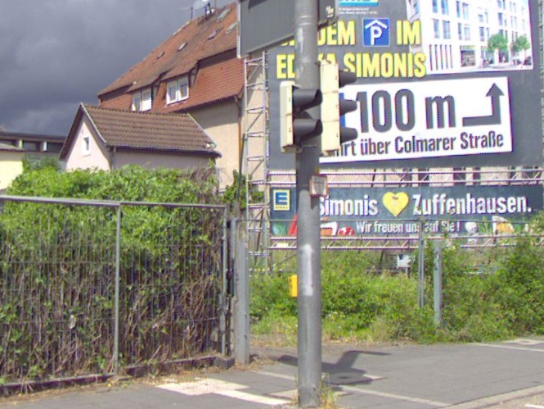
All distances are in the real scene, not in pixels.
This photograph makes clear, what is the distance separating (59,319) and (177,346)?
1977mm

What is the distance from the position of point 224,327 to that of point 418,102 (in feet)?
31.4

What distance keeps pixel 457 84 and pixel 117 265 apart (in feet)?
37.9

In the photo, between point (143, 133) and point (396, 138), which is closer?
point (396, 138)

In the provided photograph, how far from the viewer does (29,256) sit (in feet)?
27.0

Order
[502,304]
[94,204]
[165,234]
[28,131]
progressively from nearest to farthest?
[94,204] → [165,234] → [502,304] → [28,131]

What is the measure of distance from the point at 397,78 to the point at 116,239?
1054 centimetres

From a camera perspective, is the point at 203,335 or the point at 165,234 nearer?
the point at 165,234

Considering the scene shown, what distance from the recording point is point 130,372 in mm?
8941

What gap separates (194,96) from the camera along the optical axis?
39694 mm

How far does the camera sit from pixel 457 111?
18.6 meters

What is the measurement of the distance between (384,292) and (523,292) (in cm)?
267

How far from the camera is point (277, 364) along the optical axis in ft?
33.8

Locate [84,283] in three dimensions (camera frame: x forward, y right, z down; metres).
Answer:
(8.68, -2.04, 0.82)

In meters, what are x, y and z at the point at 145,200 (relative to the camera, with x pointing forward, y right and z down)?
(9.19, -1.45, -0.05)

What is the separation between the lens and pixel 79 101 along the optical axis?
29235mm

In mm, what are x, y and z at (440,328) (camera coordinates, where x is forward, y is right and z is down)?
(14188, 2689, 1970)

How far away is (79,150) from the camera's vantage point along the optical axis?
29962mm

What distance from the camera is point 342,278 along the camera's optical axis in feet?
49.1

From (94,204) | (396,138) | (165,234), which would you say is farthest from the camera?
(396,138)

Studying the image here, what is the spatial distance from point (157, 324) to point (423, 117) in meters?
10.5

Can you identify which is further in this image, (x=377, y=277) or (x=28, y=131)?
(x=28, y=131)

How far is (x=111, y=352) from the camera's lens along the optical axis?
8.82 meters
